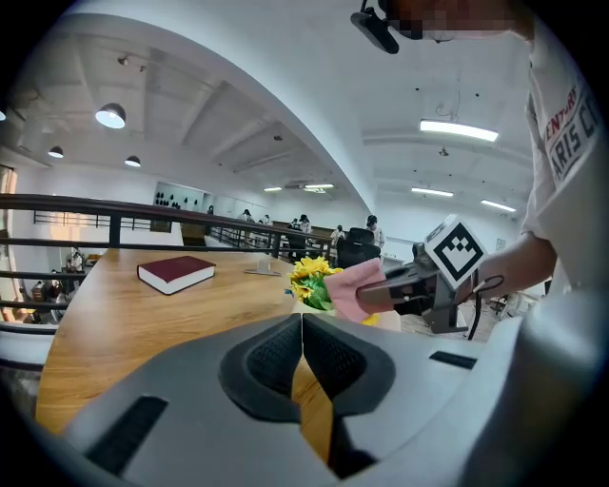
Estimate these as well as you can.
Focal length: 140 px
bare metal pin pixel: not in view
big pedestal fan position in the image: not in frame
